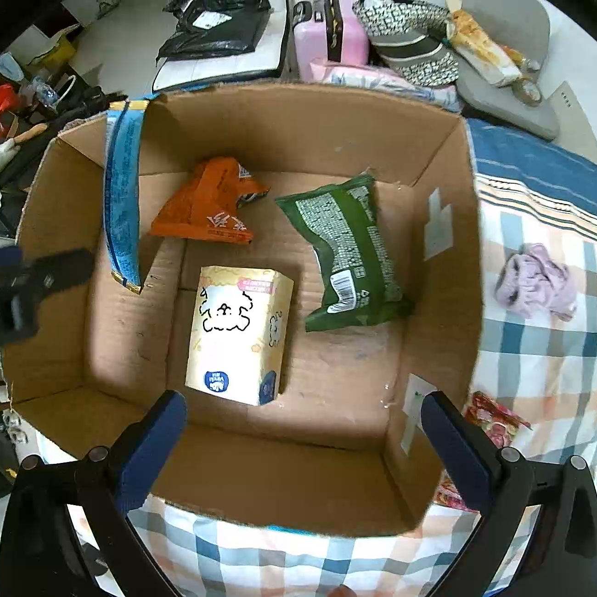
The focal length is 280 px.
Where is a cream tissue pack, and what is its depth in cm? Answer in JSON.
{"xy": [239, 331], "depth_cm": 18.3}
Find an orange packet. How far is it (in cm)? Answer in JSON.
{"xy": [209, 207], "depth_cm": 19.1}
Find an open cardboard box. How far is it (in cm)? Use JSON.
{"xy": [438, 152], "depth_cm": 16.4}
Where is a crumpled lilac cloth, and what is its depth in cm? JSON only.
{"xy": [535, 280], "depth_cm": 18.0}
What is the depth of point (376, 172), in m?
0.21
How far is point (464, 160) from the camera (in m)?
0.13
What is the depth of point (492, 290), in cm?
21.9
